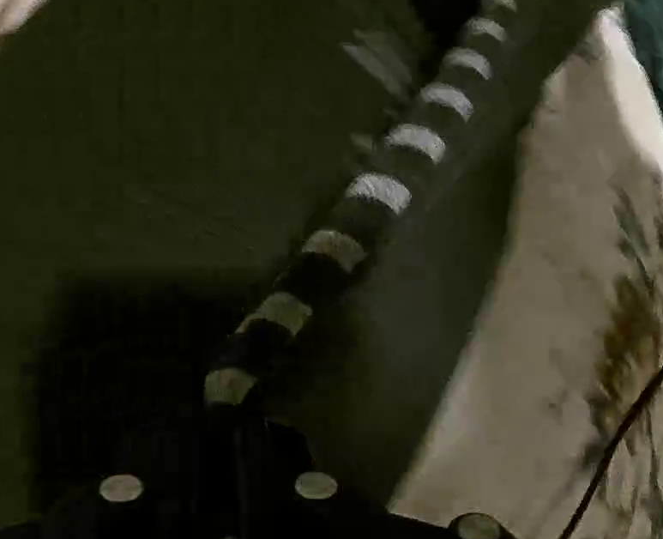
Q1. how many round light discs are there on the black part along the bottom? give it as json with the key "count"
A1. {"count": 3}

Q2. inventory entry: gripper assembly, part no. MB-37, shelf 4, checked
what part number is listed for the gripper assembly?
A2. the part number listed is MB-37.

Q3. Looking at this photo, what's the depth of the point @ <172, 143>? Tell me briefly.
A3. The point @ <172, 143> sits 20.8 cm from the camera.

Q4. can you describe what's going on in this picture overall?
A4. it's a dim close-up with a long dark thing banded in pale stripes running diagonally across a dark greenish background. on the right there's a pale surface with a plant-like pattern and a thin dark line crossing its lower part. black hardware with round light spots sits along the bottom edge.

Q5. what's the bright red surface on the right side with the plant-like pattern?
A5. the patterned surface on the right isn't red, it's a pale cream or beige colour.

